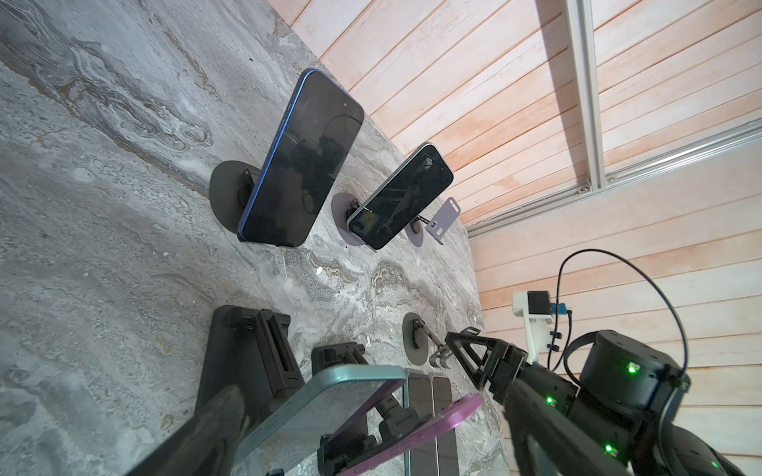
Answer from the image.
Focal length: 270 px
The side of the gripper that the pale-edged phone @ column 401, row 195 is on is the right.
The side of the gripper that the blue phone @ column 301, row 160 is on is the left.
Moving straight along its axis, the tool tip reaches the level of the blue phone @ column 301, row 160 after 17.0 cm.
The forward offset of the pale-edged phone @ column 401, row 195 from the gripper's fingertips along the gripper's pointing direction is 26.2 cm.
